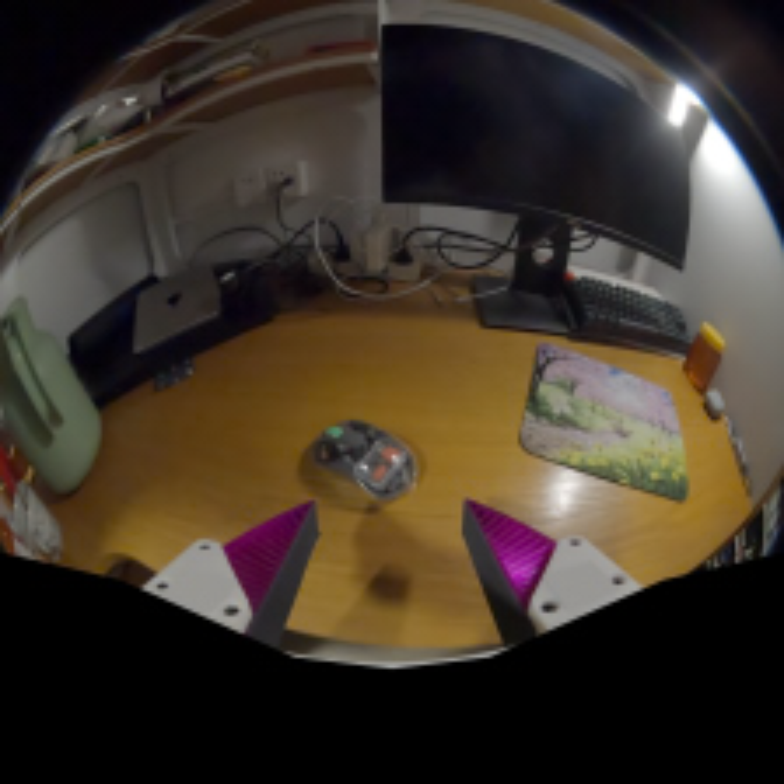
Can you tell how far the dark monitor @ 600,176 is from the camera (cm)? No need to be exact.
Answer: Roughly 27 centimetres from the viewpoint.
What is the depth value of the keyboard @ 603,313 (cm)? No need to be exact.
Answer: Looks like 41 centimetres.
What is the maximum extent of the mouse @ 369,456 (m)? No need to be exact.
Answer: About 0.09 metres, I think.
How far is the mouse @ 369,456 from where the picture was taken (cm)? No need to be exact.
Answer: 26 centimetres from the camera.
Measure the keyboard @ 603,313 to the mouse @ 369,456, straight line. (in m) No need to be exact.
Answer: Looks like 0.44 metres.
